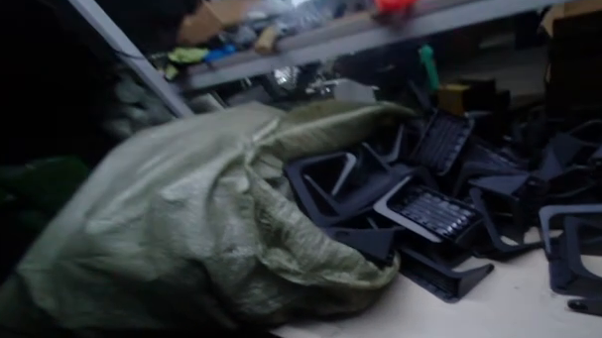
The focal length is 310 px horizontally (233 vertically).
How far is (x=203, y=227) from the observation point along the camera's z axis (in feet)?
1.44

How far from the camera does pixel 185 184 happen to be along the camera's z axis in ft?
1.54

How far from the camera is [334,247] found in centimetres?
40.4

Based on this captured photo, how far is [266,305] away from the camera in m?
0.45

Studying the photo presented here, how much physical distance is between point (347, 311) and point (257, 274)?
0.502 feet

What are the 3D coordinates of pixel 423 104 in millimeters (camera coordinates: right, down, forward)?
(412, -285, 1053)

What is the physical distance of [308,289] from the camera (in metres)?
0.46

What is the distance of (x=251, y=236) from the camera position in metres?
0.46

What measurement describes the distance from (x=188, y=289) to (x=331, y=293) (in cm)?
20.1

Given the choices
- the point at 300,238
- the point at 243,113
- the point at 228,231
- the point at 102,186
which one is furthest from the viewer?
the point at 243,113

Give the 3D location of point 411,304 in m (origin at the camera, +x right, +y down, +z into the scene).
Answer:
(0.165, 0.273, 0.424)

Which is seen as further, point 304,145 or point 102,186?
point 102,186

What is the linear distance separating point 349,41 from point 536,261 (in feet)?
1.76

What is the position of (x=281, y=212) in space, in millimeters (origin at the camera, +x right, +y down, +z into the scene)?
(-23, 72, 399)

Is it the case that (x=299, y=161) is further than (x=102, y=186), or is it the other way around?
(x=102, y=186)

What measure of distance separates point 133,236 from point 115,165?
20.8 cm

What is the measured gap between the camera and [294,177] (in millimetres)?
489

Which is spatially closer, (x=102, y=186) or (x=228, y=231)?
(x=228, y=231)

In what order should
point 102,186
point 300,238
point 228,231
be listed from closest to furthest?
point 300,238
point 228,231
point 102,186

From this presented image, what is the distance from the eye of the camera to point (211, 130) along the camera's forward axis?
0.71m

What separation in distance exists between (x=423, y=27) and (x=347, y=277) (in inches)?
18.29

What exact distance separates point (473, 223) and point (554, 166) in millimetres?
241

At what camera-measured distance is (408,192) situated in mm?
525
